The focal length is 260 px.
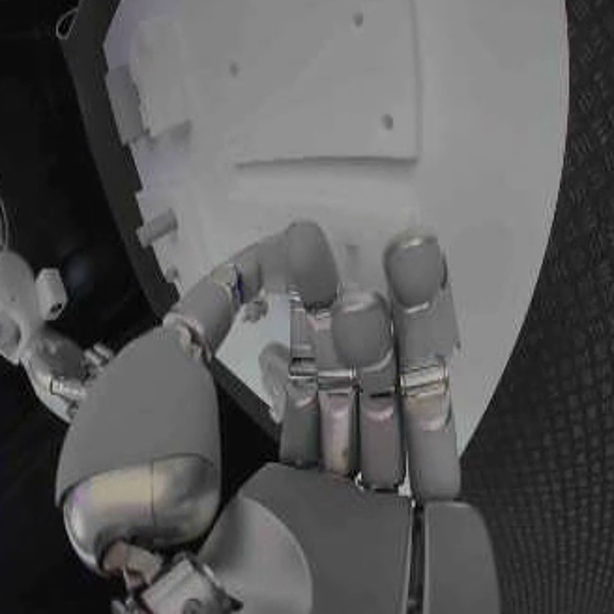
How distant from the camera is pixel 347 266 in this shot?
4.41 inches

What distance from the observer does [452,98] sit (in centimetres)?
6.4

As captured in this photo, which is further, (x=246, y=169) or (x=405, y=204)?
(x=246, y=169)

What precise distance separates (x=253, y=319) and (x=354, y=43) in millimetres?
156

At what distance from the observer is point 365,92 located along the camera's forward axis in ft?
0.250

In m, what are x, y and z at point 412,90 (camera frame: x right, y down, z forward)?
(0.035, -0.055, 0.068)

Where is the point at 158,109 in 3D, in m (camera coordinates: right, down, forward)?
(-0.106, -0.119, 0.146)

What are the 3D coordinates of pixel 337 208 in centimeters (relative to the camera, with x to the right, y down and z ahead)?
(1.3, -3.3, 10.4)

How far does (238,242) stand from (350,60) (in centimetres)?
11.5

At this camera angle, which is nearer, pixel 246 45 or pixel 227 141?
pixel 246 45

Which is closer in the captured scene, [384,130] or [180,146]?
[384,130]

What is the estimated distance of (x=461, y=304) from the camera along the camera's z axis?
0.093 metres

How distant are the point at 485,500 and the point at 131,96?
359 mm

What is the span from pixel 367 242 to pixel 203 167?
0.400 feet

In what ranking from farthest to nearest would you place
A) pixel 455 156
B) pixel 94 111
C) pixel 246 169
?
pixel 94 111
pixel 246 169
pixel 455 156

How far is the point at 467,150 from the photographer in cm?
6.9

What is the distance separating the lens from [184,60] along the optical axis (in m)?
0.114

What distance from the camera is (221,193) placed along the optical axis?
155mm

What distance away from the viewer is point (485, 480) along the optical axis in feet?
0.397

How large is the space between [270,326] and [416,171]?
136 mm

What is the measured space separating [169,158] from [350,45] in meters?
0.171

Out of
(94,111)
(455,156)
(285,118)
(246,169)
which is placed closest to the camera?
(455,156)

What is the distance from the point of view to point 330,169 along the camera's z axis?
10.4 cm
